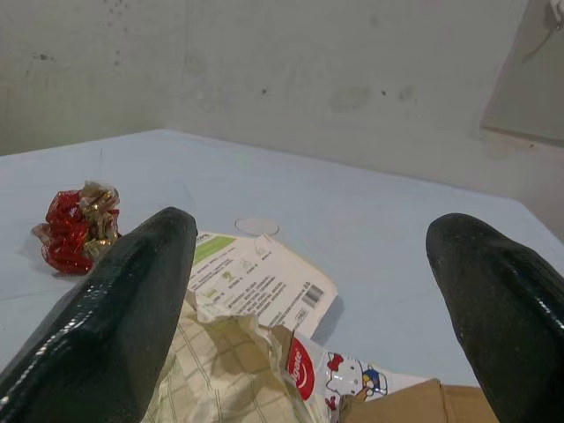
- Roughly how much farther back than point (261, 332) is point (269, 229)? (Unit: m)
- 0.239 meters
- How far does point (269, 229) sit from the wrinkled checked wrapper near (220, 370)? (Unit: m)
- 0.247 meters
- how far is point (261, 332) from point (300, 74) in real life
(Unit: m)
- 0.753 meters
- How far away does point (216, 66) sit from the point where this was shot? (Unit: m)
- 0.827 meters
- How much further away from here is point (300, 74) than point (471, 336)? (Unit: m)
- 0.735 meters
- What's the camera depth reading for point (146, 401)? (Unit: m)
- 0.072 meters
